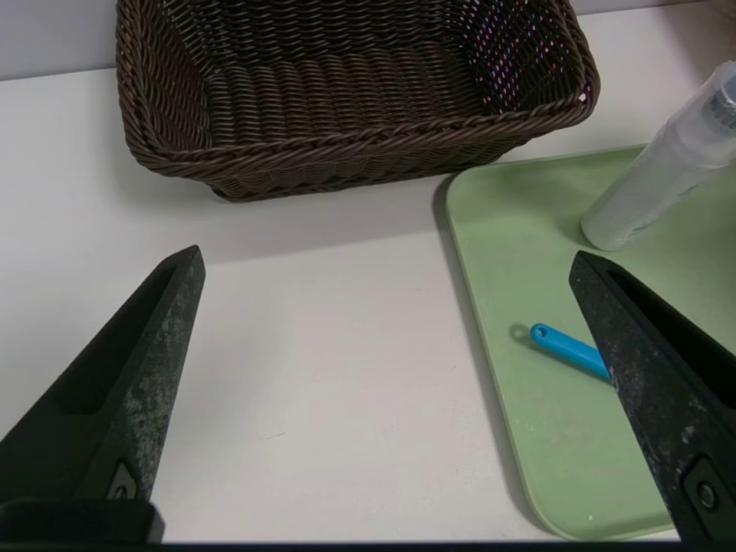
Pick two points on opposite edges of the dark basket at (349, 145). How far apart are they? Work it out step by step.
Real size ≈ 29.6 cm
Edges: (119, 101), (596, 101)
Apparent size = 596 − 119 = 477 px
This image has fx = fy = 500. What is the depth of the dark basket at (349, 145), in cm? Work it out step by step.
Depth = focal length × real size / apparent size = 500 × 29.6 / 477 = 31.0 cm
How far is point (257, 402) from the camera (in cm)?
32.9
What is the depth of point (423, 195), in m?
0.396
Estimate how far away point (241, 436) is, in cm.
32.0
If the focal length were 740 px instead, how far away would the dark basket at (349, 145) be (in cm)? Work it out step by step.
Depth = focal length × real size / apparent size = 740 × 29.6 / 477 = 45.9 cm
